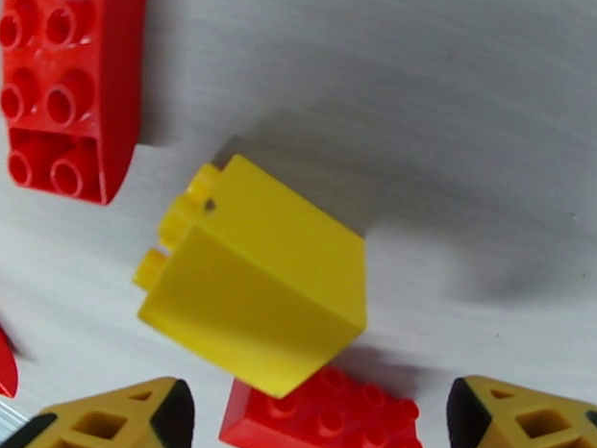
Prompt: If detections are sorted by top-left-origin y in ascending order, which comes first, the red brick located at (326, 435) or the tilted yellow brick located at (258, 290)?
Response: The tilted yellow brick.

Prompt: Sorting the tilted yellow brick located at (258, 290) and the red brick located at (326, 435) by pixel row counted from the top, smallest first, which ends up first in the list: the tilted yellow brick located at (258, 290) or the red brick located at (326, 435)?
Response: The tilted yellow brick.

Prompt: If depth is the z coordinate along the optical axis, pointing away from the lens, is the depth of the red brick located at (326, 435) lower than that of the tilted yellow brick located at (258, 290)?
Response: No.

